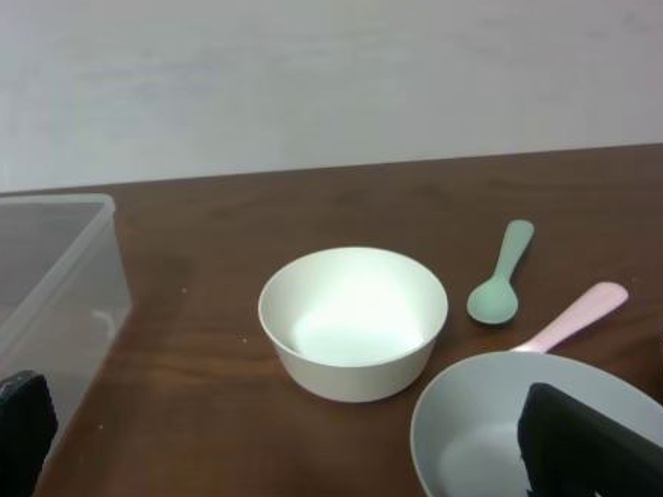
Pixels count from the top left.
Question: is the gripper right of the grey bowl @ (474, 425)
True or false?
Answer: False

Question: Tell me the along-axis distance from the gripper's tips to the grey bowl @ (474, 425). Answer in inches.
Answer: 5.2 inches

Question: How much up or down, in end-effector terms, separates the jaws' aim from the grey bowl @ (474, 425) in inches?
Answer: Down 5.2 inches

